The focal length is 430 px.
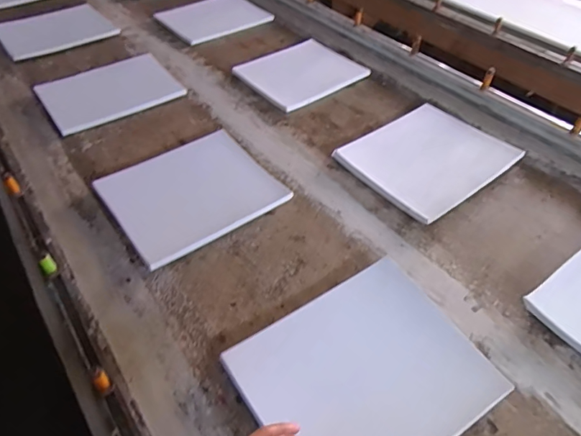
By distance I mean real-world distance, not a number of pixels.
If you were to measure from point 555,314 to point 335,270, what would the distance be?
28.8 cm

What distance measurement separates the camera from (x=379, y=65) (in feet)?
3.391

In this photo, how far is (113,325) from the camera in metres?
0.558

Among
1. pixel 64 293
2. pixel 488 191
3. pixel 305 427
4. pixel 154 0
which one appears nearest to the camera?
pixel 305 427

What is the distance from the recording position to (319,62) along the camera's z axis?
3.307 feet

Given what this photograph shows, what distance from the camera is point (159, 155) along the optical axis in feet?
2.500

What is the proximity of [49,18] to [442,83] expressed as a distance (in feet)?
3.562

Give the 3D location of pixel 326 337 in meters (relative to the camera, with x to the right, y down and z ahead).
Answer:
(0.043, 0.150, 0.548)

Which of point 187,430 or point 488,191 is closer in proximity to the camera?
point 187,430

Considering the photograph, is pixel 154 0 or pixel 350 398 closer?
pixel 350 398

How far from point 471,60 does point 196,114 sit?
91.5 centimetres

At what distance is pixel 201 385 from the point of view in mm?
515

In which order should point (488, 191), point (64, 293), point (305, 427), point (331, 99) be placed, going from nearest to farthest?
point (305, 427)
point (64, 293)
point (488, 191)
point (331, 99)

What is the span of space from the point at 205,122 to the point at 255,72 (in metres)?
0.214

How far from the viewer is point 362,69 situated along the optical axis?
100.4 cm

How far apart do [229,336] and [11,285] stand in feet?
5.169

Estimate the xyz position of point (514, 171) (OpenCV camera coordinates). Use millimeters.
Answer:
(398, -84, 788)

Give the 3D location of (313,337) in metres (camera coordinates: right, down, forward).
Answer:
(0.028, 0.149, 0.547)

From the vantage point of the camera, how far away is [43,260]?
0.541 m

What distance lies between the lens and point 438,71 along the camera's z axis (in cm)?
97.4

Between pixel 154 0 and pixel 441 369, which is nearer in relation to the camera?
pixel 441 369

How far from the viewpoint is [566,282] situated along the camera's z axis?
61.7cm

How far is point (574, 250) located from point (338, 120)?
1.508ft
